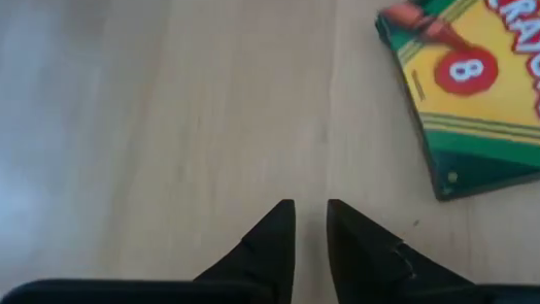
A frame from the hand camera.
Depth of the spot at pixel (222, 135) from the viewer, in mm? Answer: 149
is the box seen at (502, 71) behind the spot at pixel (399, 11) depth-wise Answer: No.
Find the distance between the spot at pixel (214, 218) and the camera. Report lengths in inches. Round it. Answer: 5
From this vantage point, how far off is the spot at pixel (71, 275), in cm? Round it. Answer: 16
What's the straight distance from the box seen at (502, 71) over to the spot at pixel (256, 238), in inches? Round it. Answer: 4
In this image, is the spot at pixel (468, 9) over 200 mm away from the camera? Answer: No.
